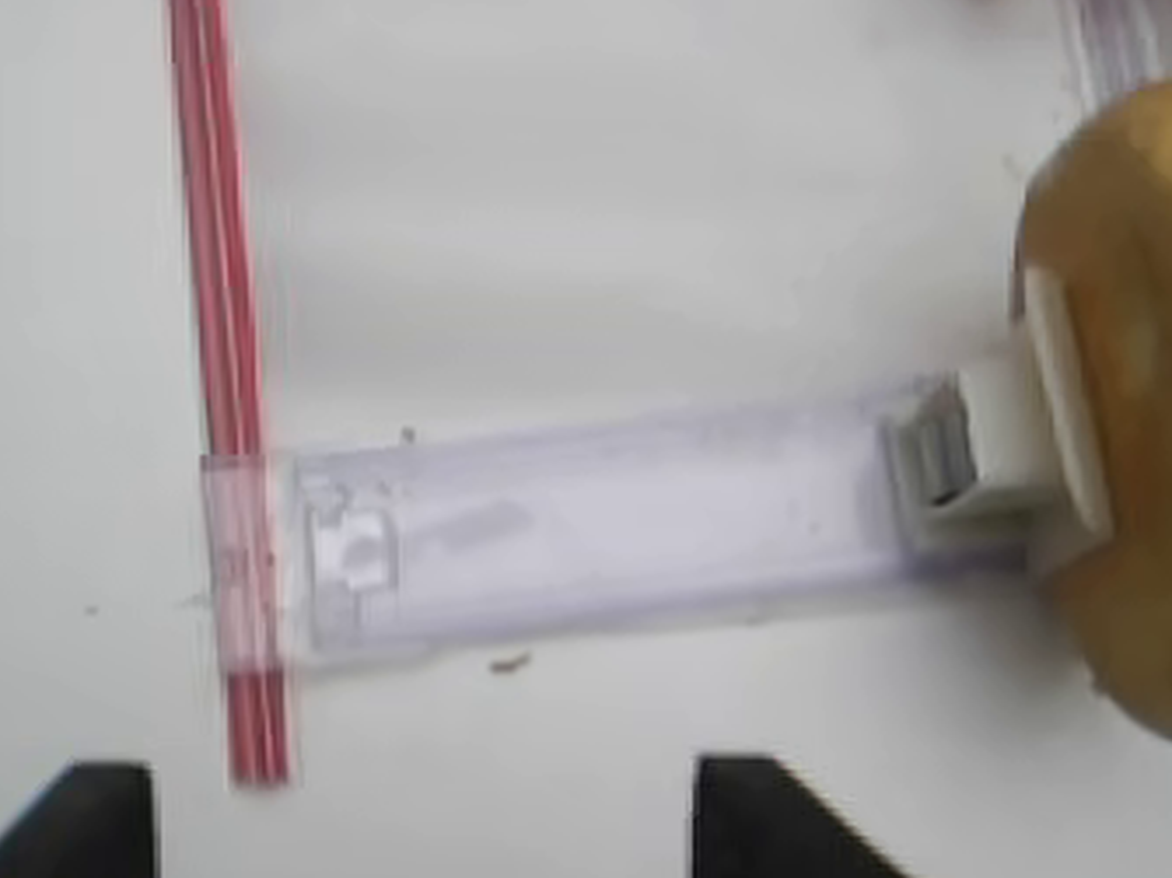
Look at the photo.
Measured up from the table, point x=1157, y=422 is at 3 inches.
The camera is 12 inches above the table.
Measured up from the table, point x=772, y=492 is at 0 inches.
